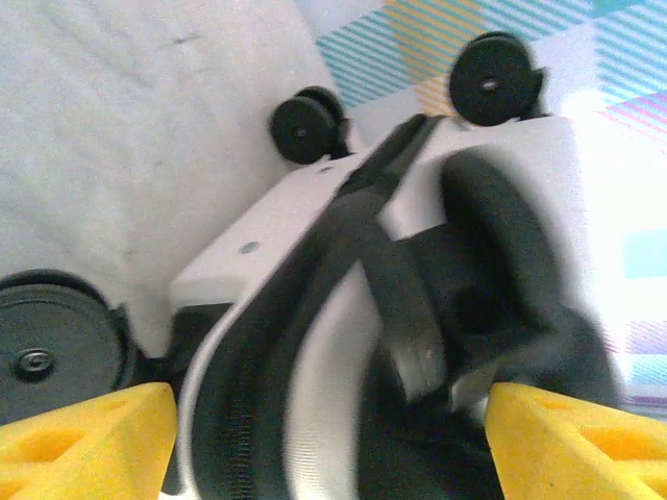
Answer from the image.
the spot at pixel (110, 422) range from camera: 7.0 cm
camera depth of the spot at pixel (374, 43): 43.5 cm
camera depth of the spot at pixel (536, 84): 26.6 cm
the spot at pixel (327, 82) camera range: 45.6 cm
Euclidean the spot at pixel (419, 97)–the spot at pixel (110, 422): 46.4 cm
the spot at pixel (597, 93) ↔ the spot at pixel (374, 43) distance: 23.2 cm
